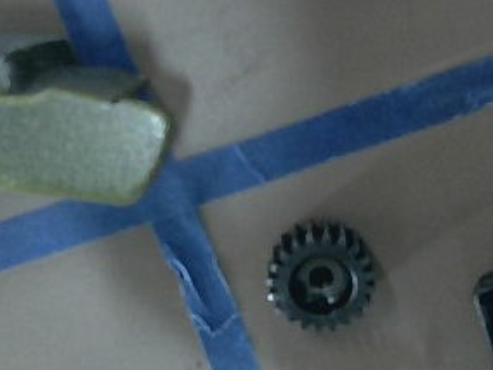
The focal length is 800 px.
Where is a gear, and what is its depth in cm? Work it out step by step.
Pixel: (322, 278)
Edge pixels: (268, 274), (374, 274)
Span in the image = 374 - 268 = 106 px
True span ≈ 2.1 cm
Depth = focal length × true span / span in the image = 800 × 2.1 / 106 = 15.8 cm
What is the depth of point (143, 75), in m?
0.159
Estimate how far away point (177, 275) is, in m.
0.171
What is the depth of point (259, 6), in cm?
15.7
